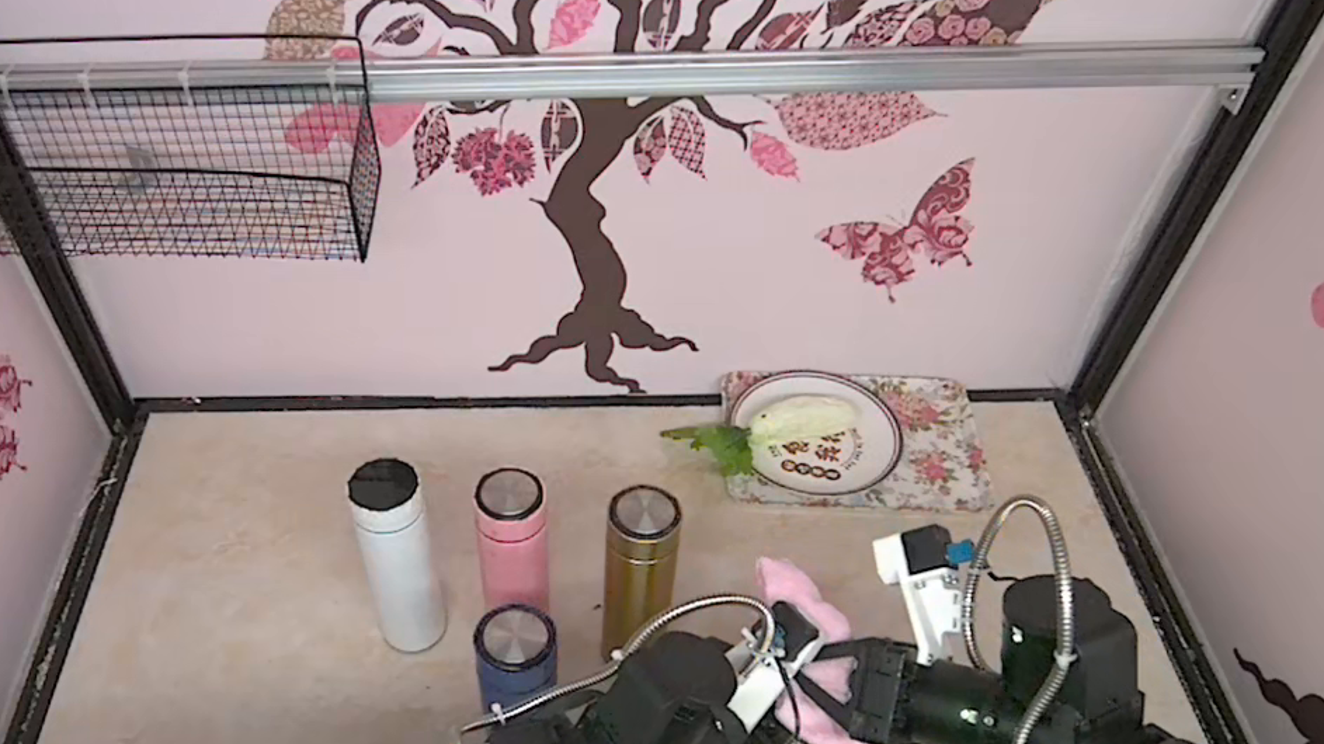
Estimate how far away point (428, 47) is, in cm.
94.2
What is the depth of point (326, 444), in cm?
120.6
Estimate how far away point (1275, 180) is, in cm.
100.7
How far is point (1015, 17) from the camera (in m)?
0.937
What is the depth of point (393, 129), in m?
1.010
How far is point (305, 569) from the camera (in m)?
1.086
